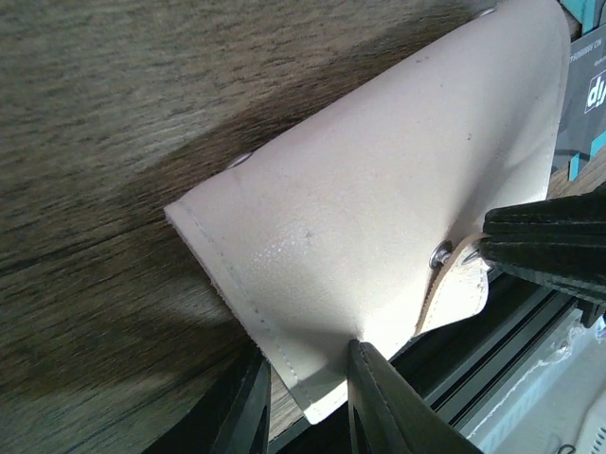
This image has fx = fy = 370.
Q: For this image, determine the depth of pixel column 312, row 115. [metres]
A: Somewhere near 0.075 m.
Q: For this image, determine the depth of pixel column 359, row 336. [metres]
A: Somewhere near 0.091 m.
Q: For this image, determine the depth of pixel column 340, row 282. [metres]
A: Somewhere near 0.080 m.
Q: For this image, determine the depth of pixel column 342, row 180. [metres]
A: Somewhere near 0.072 m.
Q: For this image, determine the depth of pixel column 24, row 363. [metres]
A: Somewhere near 0.063 m.
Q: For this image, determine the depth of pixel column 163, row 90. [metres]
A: Somewhere near 0.062 m.
